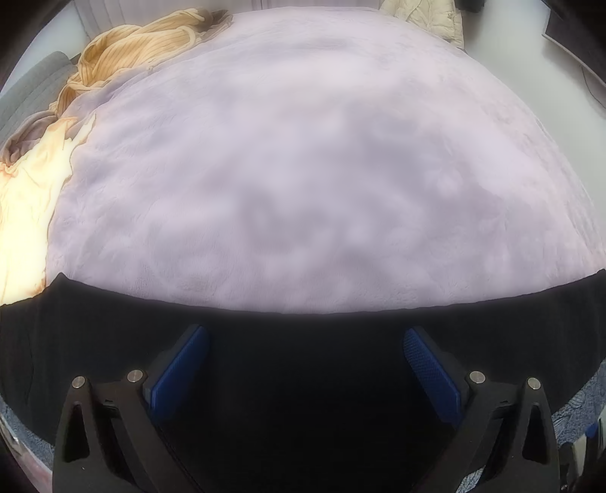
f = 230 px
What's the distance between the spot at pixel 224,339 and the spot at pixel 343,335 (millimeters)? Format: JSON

{"result_mm": 60}

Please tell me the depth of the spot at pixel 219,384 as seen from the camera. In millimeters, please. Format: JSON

{"result_mm": 100}

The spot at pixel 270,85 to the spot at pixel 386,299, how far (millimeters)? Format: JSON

{"result_mm": 238}

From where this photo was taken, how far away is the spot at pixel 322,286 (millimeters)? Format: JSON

{"result_mm": 117}

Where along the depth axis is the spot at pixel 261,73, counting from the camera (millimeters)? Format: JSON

{"result_mm": 217}

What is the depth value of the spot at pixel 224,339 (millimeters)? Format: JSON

{"result_mm": 111}

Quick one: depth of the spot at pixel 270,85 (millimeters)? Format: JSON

{"result_mm": 201}

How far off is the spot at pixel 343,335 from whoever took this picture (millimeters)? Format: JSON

{"result_mm": 107}

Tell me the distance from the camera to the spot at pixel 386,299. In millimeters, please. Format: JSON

{"result_mm": 112}

